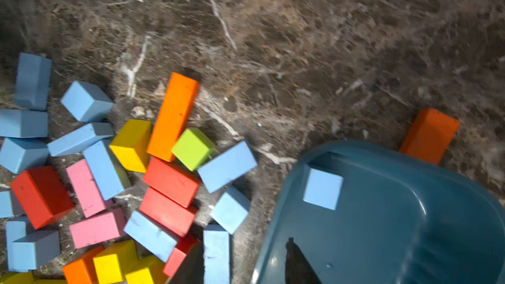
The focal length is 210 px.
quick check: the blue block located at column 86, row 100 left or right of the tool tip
Left!

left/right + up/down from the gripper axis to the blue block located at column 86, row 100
The gripper should go 16.9 cm left and 2.2 cm up.

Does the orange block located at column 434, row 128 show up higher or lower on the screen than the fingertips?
The orange block located at column 434, row 128 is higher in the photo.

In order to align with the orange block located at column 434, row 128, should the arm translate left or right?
Hmm, right.

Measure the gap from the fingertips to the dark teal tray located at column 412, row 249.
Roughly 21.5 cm.

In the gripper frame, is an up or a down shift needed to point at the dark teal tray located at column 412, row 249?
Shift down.

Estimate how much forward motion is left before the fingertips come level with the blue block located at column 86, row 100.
Roughly 15.0 cm.

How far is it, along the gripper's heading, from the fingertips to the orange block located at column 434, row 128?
Approx. 11.6 cm.

